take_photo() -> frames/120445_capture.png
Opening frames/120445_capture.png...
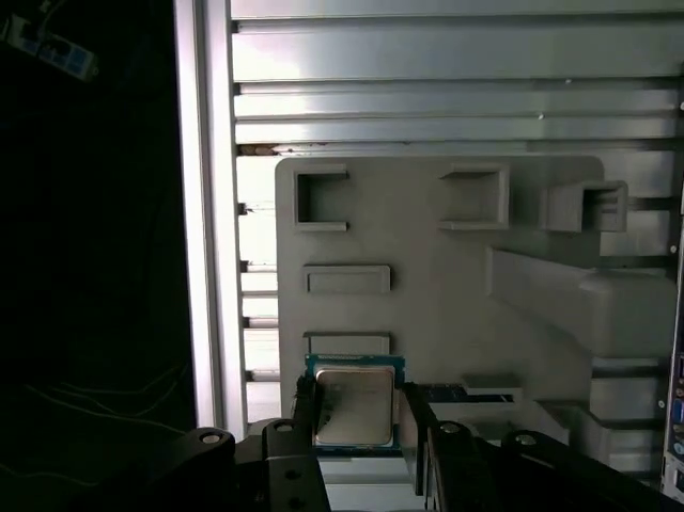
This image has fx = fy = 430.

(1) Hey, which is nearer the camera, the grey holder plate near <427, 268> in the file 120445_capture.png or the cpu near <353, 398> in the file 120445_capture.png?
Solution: The cpu.
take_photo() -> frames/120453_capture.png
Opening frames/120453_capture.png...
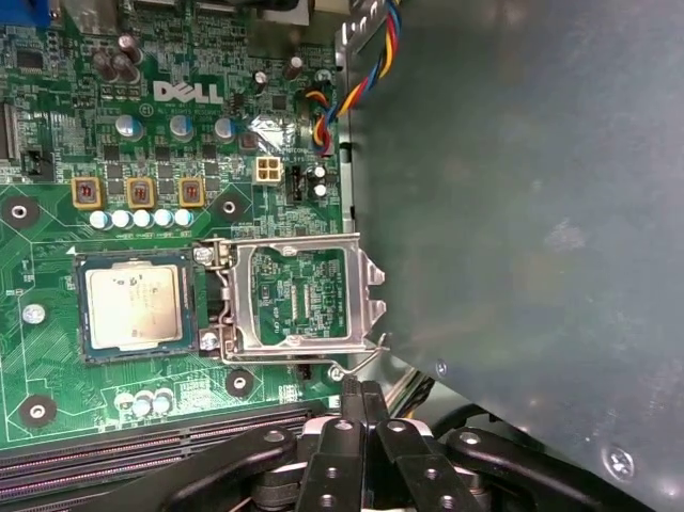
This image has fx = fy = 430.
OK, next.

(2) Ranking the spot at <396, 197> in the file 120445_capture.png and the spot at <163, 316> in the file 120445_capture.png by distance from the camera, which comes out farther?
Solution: The spot at <163, 316> in the file 120445_capture.png.
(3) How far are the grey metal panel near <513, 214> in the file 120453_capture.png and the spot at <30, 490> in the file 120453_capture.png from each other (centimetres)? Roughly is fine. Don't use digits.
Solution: Nineteen centimetres.
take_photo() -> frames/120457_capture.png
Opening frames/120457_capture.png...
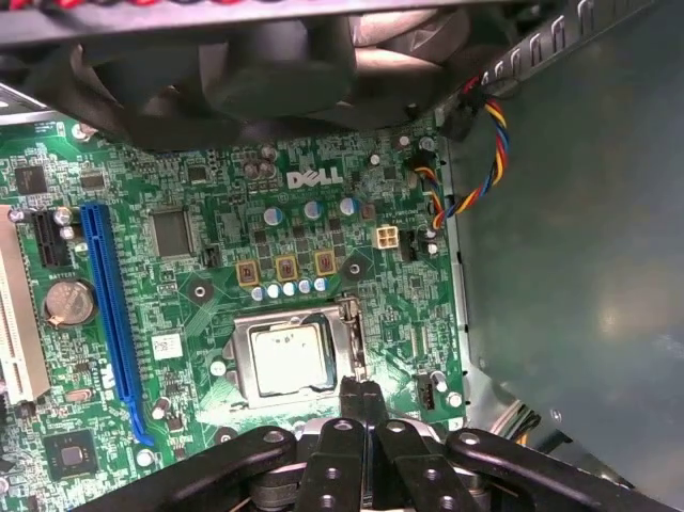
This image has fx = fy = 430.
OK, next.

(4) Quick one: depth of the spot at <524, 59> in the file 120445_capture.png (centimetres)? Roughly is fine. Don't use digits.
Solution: Twenty-seven centimetres.
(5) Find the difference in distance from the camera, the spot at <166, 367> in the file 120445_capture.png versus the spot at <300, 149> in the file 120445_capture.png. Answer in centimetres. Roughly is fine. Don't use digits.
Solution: Eighty-eight centimetres.
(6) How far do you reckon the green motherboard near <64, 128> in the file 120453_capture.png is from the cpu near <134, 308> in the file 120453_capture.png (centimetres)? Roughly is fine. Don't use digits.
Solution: Seven centimetres.
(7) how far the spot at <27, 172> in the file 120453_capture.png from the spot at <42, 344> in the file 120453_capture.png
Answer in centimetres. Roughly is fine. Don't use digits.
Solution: Six centimetres.
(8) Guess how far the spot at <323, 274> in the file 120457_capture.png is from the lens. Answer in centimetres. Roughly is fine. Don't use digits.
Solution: Twenty-one centimetres.
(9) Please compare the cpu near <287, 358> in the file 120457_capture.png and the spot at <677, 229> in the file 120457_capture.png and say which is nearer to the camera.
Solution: The spot at <677, 229> in the file 120457_capture.png.
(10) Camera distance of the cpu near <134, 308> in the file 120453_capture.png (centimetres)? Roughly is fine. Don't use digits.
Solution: Sixteen centimetres.
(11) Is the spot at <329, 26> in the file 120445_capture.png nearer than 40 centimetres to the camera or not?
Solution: Yes.
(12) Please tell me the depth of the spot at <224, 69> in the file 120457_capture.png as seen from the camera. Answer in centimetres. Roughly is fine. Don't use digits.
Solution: Nine centimetres.
